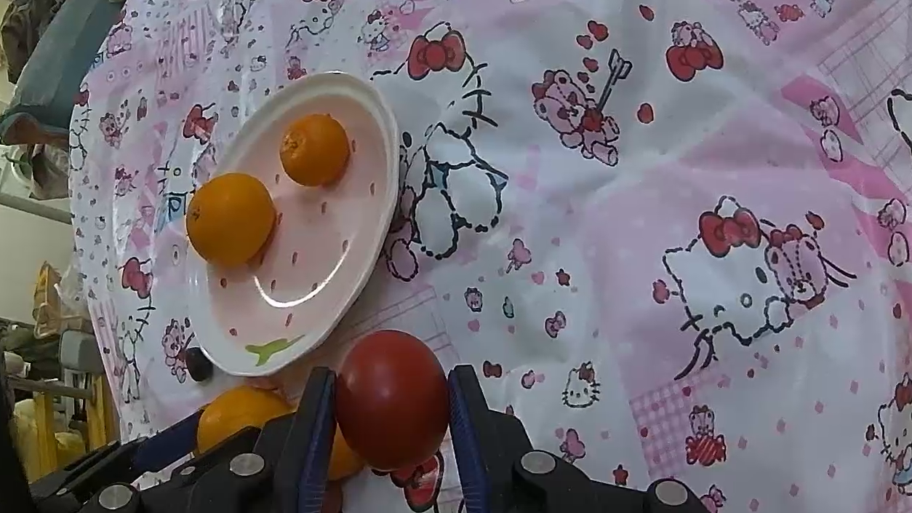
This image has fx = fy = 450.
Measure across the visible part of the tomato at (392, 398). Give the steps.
True size ≈ 4.0 cm
Edge pixels: (392, 329), (392, 473)
Size in pixels = 473 - 329 = 144 px
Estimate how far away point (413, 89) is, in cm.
23.9
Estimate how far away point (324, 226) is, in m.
0.271
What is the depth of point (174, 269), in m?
0.351
